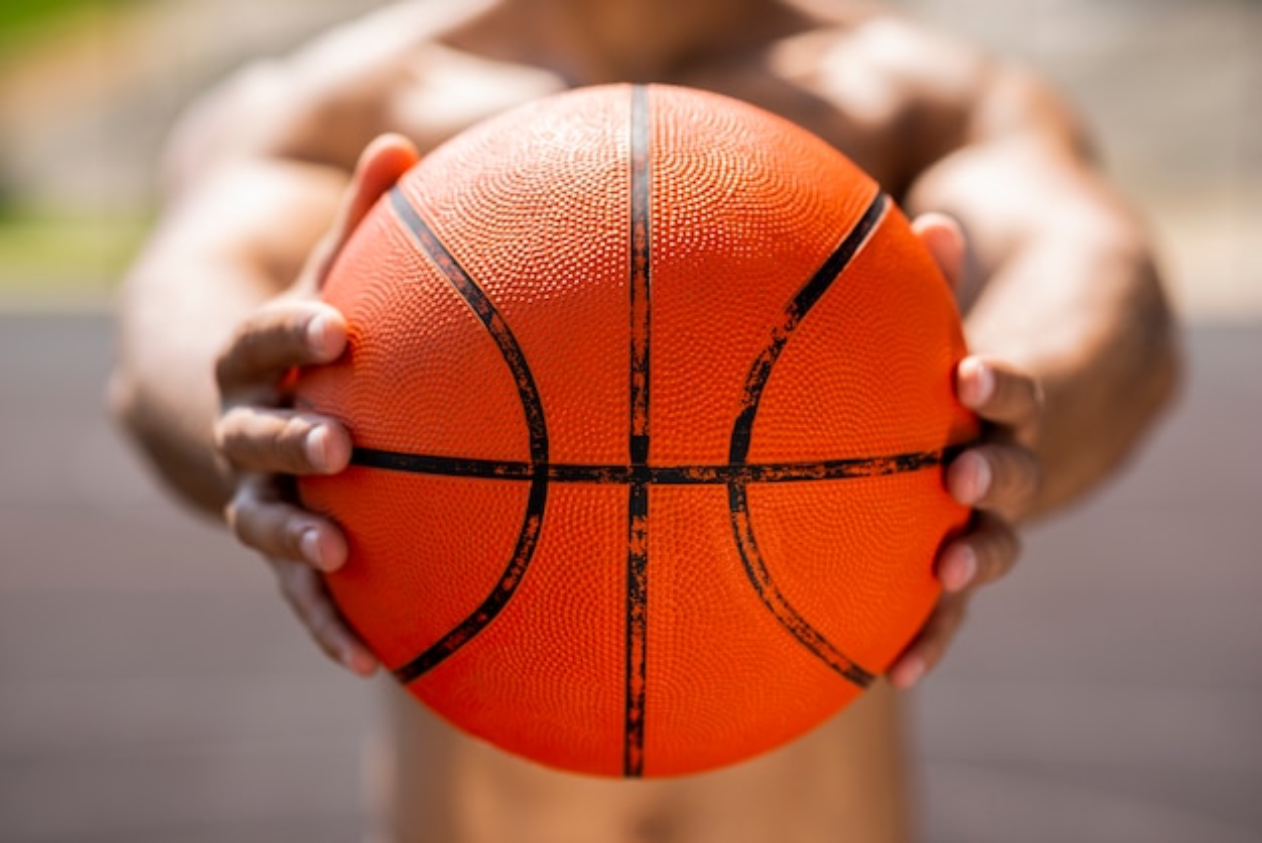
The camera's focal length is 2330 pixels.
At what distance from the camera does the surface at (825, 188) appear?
85 centimeters
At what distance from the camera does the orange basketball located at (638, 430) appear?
79 centimeters
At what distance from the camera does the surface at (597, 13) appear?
108 centimeters
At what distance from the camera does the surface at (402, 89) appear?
106 centimeters
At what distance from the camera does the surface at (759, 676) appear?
83 centimeters
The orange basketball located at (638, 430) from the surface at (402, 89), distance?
33 centimeters
